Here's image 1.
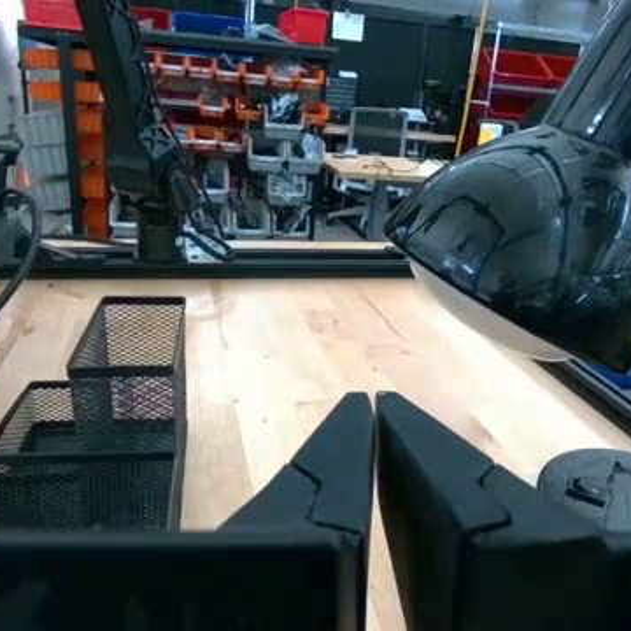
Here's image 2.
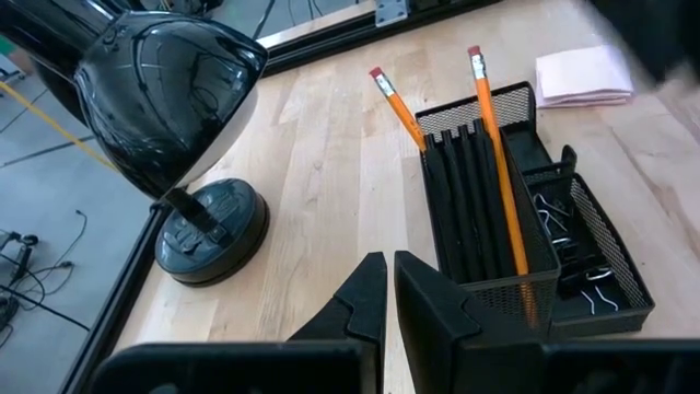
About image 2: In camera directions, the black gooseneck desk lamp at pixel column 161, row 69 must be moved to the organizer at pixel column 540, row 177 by 0.264 meters right, 0.057 meters down and 0.081 meters forward.
